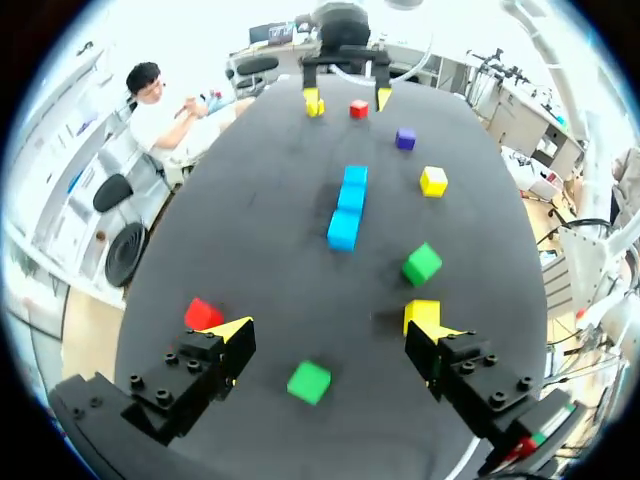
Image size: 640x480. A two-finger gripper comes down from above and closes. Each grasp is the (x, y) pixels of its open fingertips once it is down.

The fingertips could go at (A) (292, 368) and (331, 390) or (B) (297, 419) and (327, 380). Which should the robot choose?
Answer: A

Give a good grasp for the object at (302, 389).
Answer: [[289, 366], [335, 392]]

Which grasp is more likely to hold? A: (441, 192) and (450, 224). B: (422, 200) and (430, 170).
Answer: B

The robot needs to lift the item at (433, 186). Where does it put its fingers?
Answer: [[416, 179], [447, 192]]

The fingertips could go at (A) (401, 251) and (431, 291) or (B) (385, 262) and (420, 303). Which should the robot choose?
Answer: A

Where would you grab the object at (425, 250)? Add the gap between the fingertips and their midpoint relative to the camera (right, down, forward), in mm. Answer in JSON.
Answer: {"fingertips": [[402, 249], [436, 288]], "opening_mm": 62, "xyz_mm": [104, 28, 228]}

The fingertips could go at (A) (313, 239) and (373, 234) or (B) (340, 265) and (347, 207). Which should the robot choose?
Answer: A

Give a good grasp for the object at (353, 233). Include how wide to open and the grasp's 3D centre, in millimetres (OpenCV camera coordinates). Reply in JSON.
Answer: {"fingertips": [[323, 230], [365, 239]], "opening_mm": 52, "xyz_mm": [17, -12, 254]}

